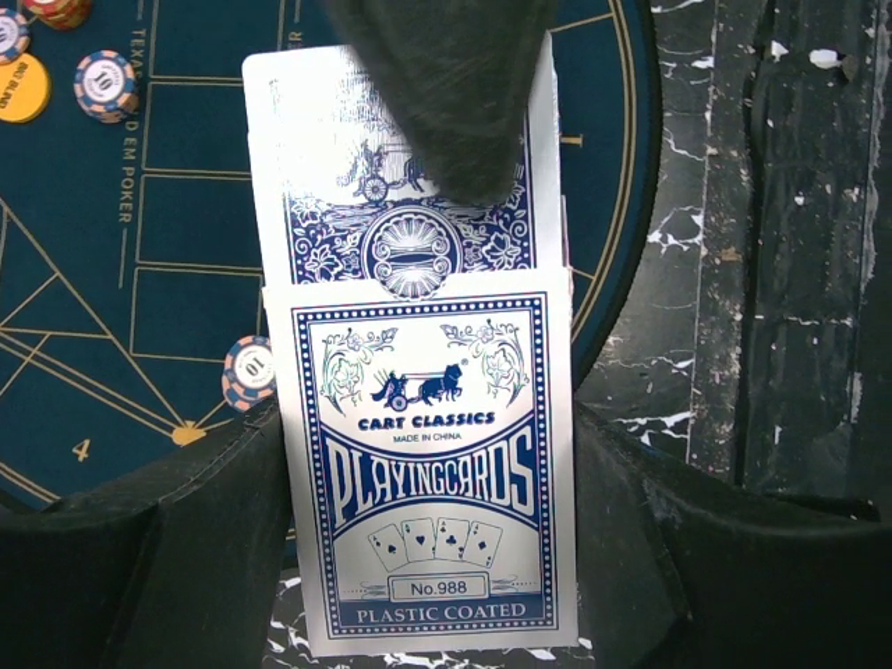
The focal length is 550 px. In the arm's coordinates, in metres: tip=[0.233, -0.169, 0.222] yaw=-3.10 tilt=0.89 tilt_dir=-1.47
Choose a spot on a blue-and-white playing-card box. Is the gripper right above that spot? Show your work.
Blue-and-white playing-card box: at (425, 488)
Where the gripper would land: (428, 405)
Gap right in the image ~ 0.001 m
Gap up in the image ~ -0.014 m
Image right, in the arm's axes = (cos(yaw), sin(yaw)) = (cos(-3.10), sin(-3.10)) = (-0.999, -0.042)
Image up, in the arm's axes = (-sin(yaw), cos(yaw)) = (0.042, -0.999)
Move = gap right * image right + gap up * image up = 0.001 * (-0.999, -0.042) + (-0.014) * (0.042, -0.999) = (-0.002, 0.014) m
New position = tip + move = (0.233, -0.169) + (-0.002, 0.014) = (0.231, -0.155) m
Length of the move = sqrt((-0.002)**2 + 0.014**2) = 0.014 m
Lined up (within 0.02 m)? 0.014 < 0.02, so yes
